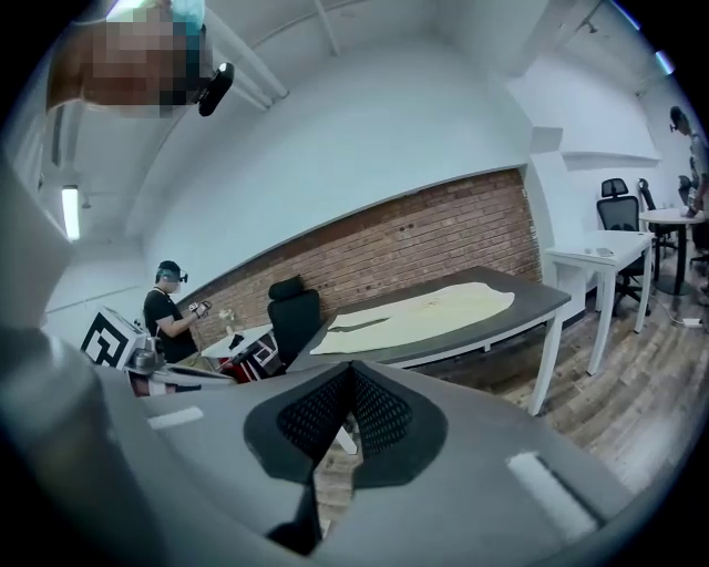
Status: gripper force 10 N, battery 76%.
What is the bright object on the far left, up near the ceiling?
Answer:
A ceiling light.
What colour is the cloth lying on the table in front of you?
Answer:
The cloth is pale yellow.
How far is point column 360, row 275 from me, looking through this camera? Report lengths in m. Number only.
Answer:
1.33
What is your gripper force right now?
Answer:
My gripper force is 10 N.
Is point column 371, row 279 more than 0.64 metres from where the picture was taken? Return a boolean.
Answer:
true
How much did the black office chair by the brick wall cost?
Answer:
I can't tell the chair's price from what I see.
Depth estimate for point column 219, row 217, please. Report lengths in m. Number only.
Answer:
1.38
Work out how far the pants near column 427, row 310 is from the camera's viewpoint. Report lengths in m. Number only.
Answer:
0.76
